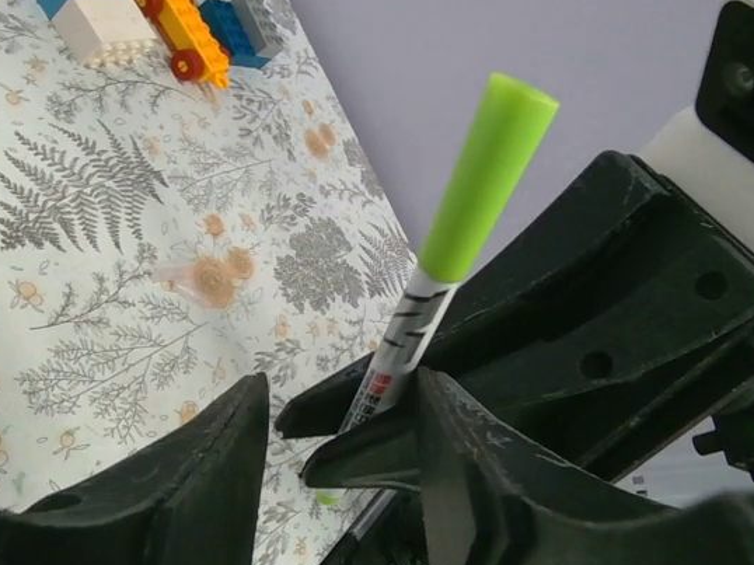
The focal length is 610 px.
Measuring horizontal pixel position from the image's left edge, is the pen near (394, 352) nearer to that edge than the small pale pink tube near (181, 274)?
No
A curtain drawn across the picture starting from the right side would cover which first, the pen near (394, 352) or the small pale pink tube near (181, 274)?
The pen
